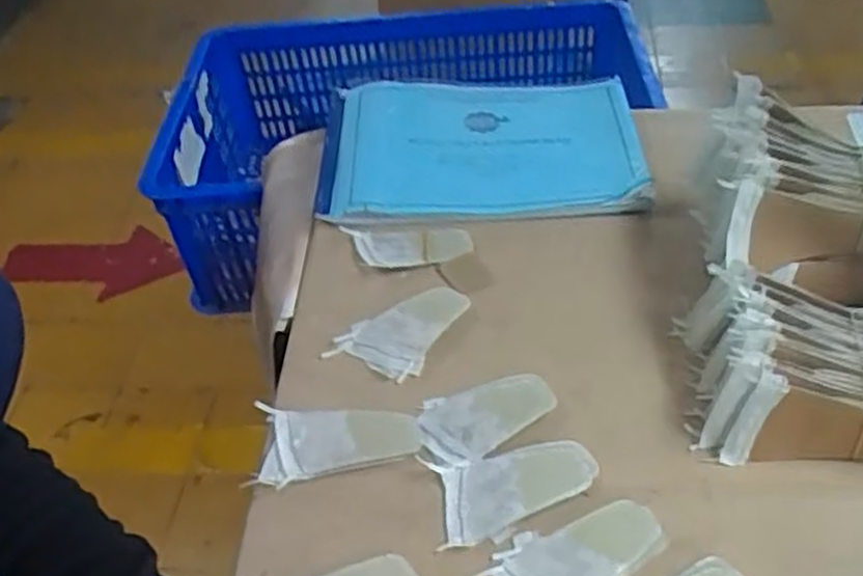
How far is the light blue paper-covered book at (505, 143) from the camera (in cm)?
76.5
